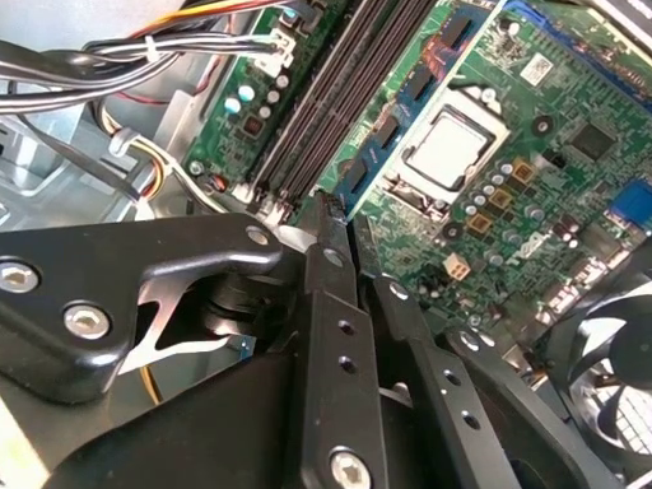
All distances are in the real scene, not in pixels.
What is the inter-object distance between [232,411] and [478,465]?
3.8 cm

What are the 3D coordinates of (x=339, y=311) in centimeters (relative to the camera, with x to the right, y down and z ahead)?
(0.3, 1.4, 10.2)

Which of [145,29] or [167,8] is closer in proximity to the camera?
[145,29]

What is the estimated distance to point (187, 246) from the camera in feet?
0.33

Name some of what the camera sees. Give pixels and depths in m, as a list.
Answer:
- silver processor (447, 149): 0.275 m
- green motherboard (527, 150): 0.284 m

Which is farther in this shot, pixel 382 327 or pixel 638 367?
pixel 638 367

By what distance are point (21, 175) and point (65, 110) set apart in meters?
0.09

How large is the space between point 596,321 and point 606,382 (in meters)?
0.03

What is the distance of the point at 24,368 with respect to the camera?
6.8 cm

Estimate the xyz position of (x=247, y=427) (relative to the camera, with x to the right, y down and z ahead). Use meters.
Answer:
(-0.012, 0.027, 0.074)

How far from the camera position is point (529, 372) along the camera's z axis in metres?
0.31

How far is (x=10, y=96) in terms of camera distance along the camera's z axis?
0.18 metres

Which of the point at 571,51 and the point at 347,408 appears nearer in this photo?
the point at 347,408

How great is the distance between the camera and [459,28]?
0.16 metres

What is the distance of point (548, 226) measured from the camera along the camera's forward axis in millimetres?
307

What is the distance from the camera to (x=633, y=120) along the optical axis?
0.912ft

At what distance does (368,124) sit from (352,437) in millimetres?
222

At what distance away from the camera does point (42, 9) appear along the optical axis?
251 millimetres
